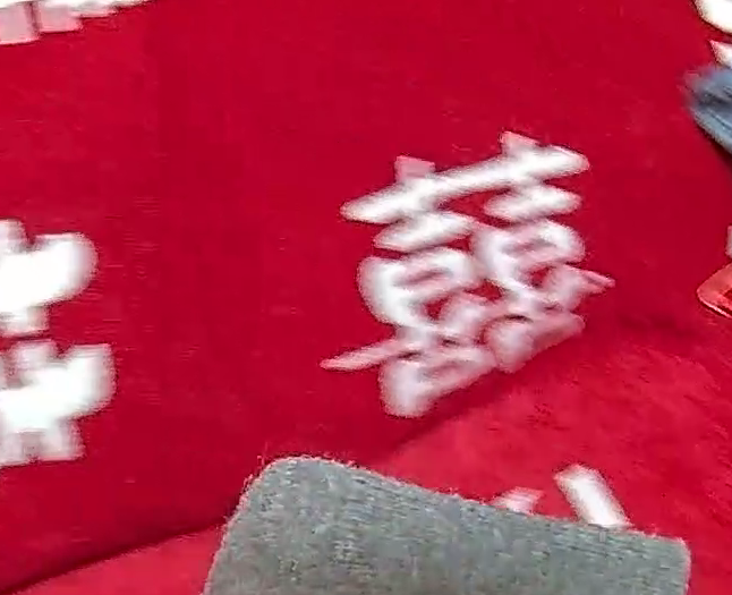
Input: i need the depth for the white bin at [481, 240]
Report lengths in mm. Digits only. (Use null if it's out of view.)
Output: null
